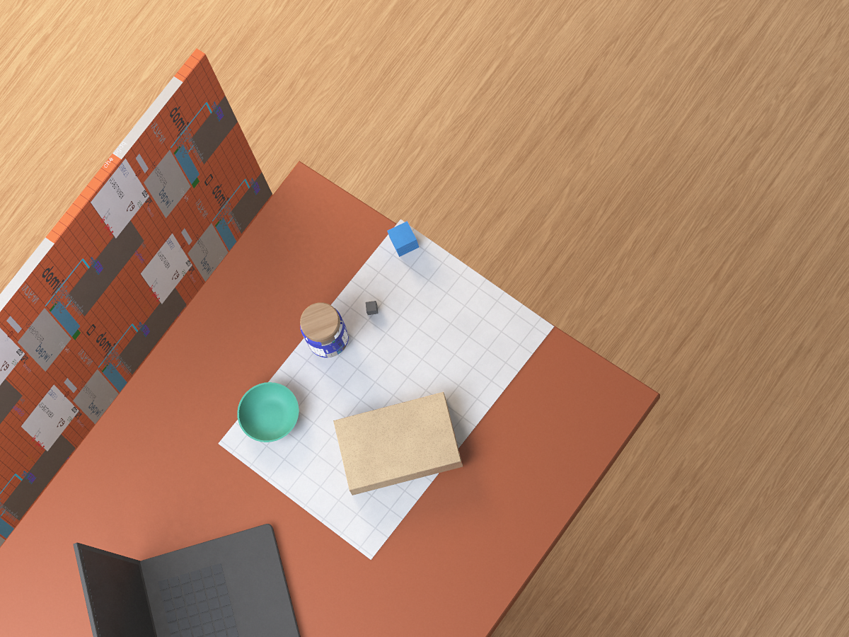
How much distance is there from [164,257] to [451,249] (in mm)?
794

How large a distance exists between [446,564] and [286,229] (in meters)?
0.68

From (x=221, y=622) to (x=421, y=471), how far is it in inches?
16.48

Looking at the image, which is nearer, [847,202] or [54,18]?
[847,202]

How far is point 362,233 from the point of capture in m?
3.77

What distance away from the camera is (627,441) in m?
3.61

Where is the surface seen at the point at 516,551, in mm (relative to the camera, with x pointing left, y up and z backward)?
(-155, -390, -3553)

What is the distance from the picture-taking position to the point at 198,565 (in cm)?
359.5

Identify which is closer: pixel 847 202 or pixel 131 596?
pixel 131 596

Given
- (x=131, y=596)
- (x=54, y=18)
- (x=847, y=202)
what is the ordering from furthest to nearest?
(x=54, y=18) > (x=847, y=202) > (x=131, y=596)

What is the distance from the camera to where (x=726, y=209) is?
177.76 inches

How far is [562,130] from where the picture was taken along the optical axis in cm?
461.6

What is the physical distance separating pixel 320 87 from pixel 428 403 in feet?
4.28

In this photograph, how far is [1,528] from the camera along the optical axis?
403.8 centimetres

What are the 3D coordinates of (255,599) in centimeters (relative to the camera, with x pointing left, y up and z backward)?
(28.3, -47.2, -356.4)

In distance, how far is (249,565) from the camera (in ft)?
11.76

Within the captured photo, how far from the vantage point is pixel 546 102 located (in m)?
4.64
